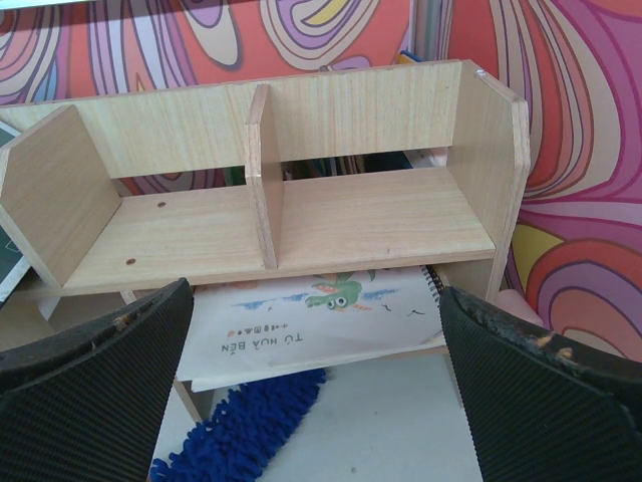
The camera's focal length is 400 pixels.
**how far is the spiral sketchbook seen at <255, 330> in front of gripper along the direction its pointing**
11.8 cm

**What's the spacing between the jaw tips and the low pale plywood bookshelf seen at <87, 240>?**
31.5 cm

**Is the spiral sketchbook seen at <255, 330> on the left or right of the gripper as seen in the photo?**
left

